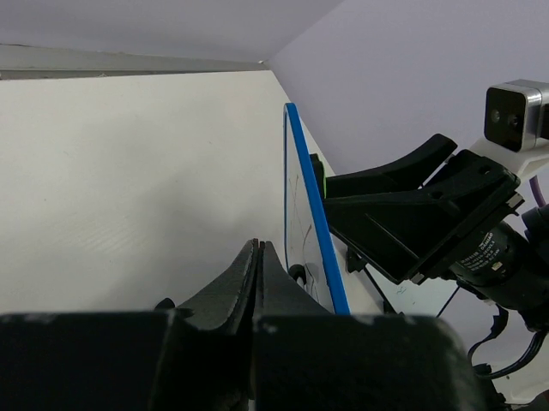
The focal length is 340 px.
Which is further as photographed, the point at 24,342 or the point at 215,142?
the point at 215,142

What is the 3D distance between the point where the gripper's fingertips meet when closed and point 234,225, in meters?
0.219

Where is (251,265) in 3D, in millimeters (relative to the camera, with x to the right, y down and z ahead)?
(-7, 19, 111)

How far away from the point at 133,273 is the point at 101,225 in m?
0.040

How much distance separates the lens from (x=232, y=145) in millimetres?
445

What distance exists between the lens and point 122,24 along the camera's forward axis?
0.330 metres

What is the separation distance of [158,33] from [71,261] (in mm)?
300

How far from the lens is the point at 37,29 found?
0.858 feet

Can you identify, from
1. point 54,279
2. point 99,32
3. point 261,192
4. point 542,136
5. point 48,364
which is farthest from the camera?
point 261,192

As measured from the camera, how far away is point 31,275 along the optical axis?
0.593 feet

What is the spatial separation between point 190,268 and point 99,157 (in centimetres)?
11.2

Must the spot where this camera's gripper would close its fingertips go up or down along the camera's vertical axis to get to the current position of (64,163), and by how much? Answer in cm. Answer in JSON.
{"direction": "up", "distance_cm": 4.8}

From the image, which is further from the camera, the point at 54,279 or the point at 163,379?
the point at 54,279

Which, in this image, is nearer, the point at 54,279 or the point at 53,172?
the point at 54,279

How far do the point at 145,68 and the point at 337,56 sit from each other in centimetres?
51.3

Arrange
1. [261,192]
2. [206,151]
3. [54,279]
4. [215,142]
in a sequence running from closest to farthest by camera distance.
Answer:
[54,279], [206,151], [215,142], [261,192]

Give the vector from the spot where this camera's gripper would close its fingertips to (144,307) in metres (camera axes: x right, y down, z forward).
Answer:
(-0.082, 0.050, 0.079)

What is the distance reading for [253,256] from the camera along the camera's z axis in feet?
0.395

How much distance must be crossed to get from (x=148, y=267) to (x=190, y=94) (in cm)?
25.0

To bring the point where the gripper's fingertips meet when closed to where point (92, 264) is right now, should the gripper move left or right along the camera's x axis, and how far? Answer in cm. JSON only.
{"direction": "left", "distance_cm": 10.9}

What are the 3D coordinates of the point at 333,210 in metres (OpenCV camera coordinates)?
(0.040, 0.001, 0.225)

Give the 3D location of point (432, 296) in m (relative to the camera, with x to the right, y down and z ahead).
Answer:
(0.324, 0.177, 0.679)

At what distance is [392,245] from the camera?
9.02 inches

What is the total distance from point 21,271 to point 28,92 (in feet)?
0.430

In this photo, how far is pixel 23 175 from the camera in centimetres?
20.2

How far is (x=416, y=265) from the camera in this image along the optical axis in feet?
0.734

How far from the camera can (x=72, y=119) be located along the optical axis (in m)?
0.251
